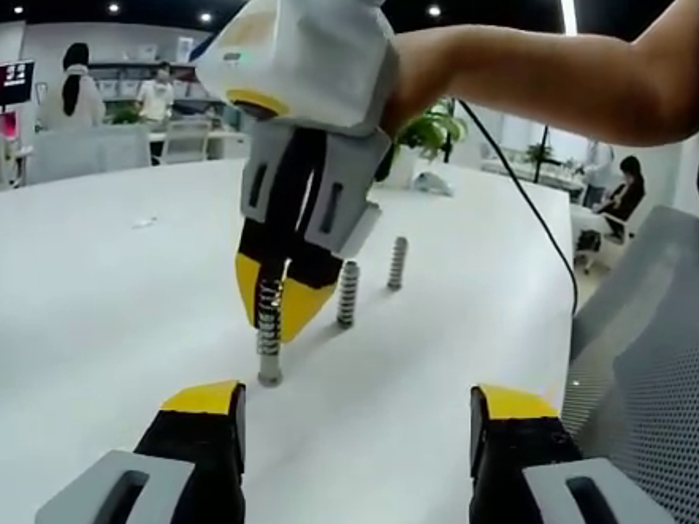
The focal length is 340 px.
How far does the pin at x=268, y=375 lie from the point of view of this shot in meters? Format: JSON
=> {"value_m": 0.212}
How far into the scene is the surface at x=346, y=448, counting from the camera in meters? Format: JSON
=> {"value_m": 0.174}
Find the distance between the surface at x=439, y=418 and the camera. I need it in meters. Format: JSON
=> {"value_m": 0.200}
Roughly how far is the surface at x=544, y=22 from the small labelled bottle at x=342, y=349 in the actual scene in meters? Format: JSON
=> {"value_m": null}
